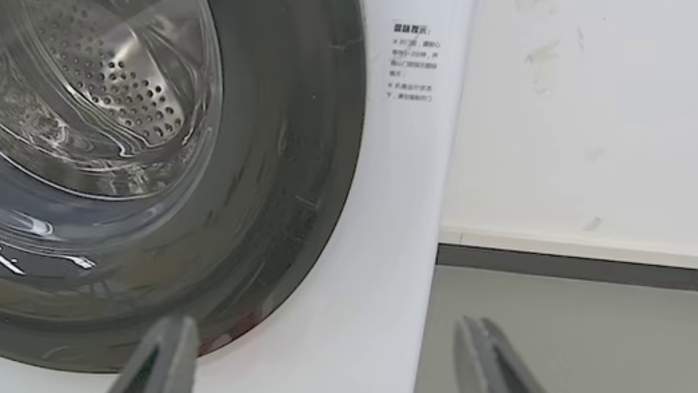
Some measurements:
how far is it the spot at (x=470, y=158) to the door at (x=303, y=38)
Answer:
Somewhere around 72.2 centimetres.
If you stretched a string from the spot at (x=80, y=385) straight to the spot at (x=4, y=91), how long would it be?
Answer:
Around 26.9 centimetres.
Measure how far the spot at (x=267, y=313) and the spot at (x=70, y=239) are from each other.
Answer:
My estimate is 19.0 centimetres.
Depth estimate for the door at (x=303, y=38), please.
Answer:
40.3 centimetres.
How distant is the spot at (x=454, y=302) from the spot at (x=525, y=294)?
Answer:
They're about 12.6 centimetres apart.
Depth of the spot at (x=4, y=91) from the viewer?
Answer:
The spot at (x=4, y=91) sits about 53.4 centimetres away.
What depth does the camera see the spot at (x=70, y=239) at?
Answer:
Roughly 54.3 centimetres.
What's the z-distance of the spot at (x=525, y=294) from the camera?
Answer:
Looks like 110.5 centimetres.
